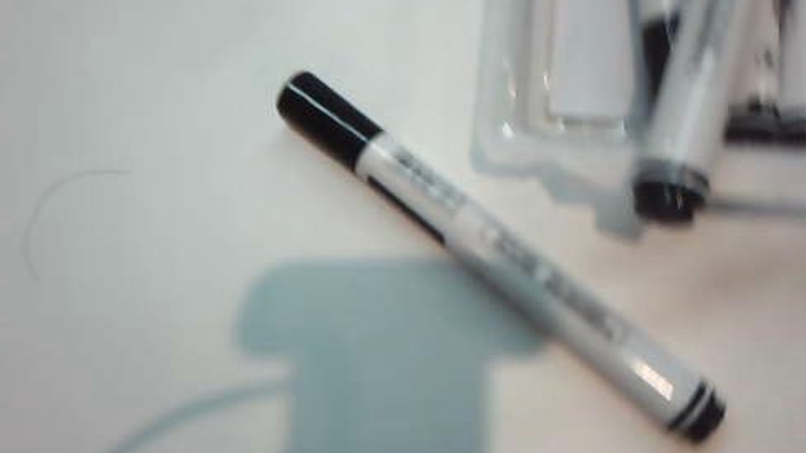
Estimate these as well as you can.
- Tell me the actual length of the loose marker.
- approximately 14 cm
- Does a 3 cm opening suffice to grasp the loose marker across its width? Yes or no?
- yes
